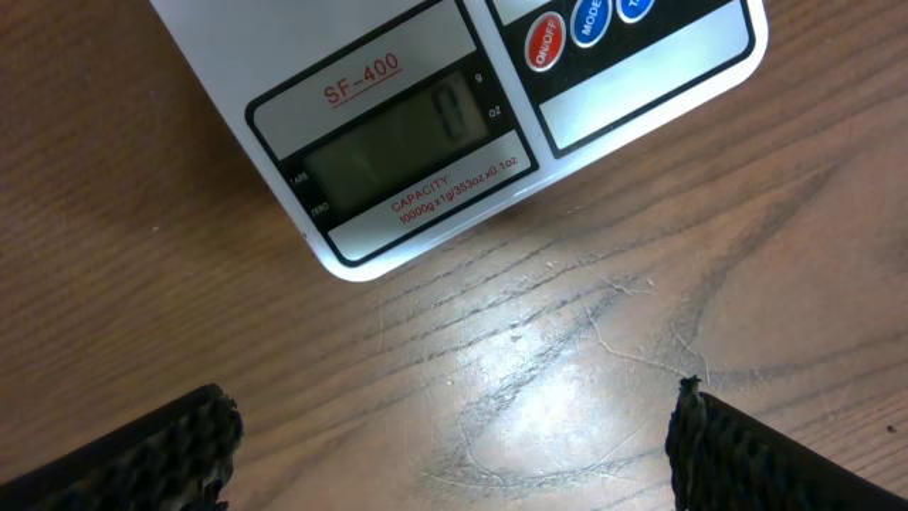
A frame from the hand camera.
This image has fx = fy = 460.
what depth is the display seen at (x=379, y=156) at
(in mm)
135
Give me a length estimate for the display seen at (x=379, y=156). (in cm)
5.2
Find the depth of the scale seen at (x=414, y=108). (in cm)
13.2
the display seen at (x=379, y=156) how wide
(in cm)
2.1
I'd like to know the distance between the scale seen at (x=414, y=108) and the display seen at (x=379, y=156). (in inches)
0.7
